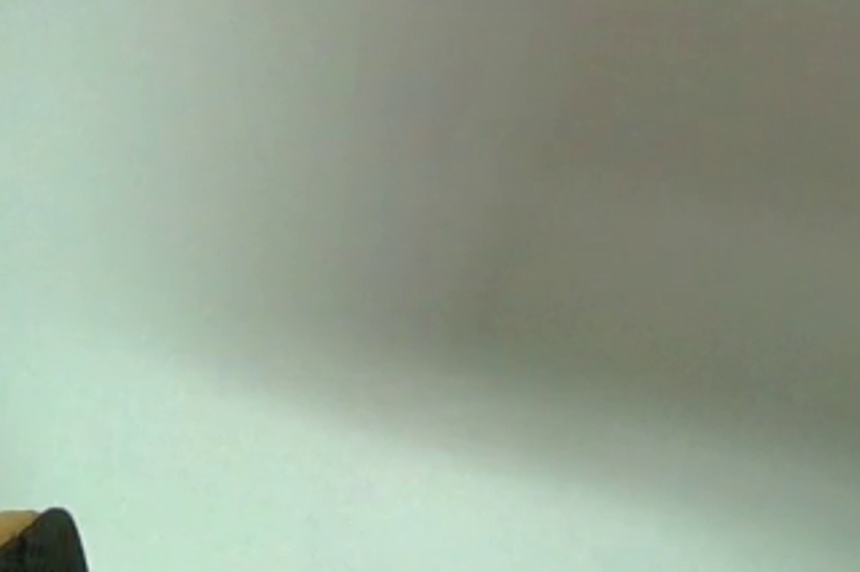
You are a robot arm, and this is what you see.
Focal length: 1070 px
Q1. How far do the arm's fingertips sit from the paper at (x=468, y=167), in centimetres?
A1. About 4.9 cm.

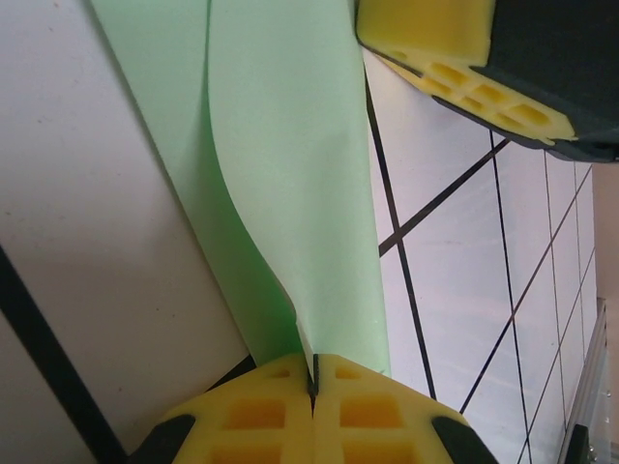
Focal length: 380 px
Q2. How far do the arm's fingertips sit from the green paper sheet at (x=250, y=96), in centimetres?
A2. About 6.6 cm.

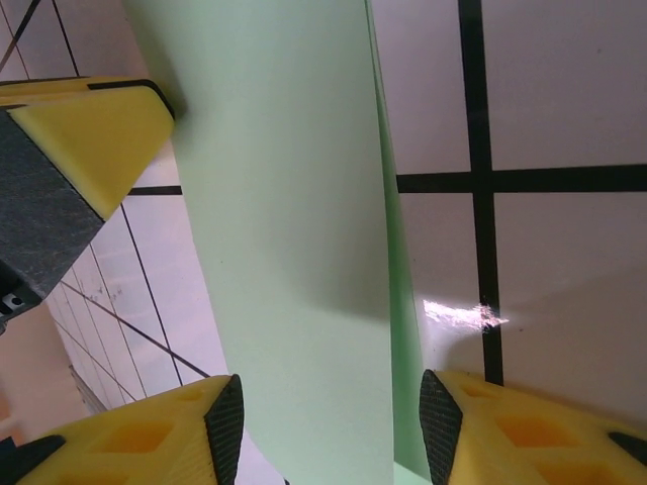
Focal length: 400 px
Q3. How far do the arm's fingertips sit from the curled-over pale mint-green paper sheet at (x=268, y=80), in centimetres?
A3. About 8.0 cm.

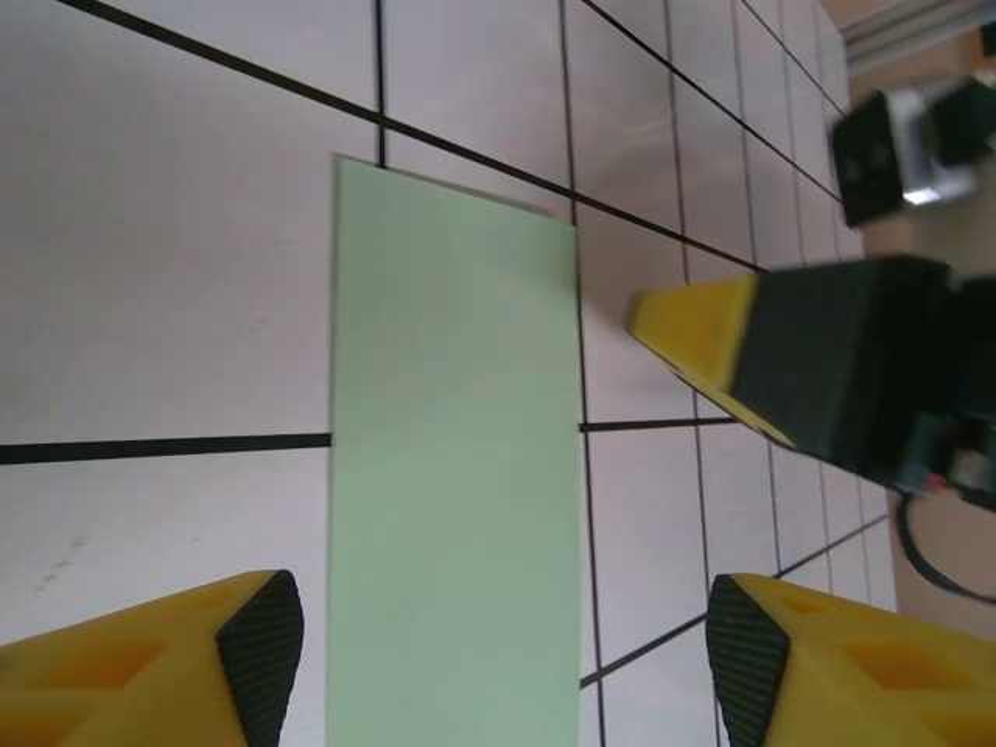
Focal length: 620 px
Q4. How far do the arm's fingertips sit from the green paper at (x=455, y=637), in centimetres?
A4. About 11.5 cm.

